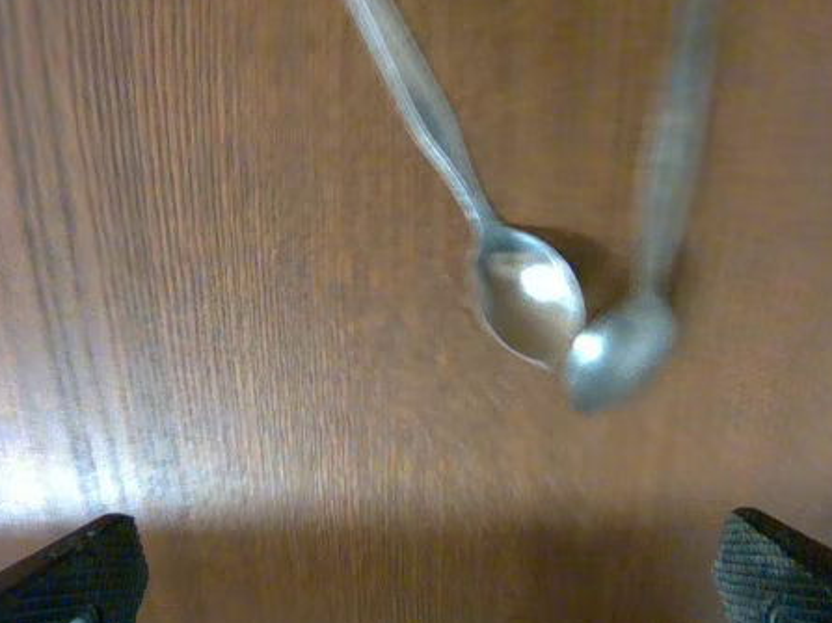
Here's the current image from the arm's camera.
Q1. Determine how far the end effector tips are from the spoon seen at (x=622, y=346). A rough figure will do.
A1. 11 centimetres

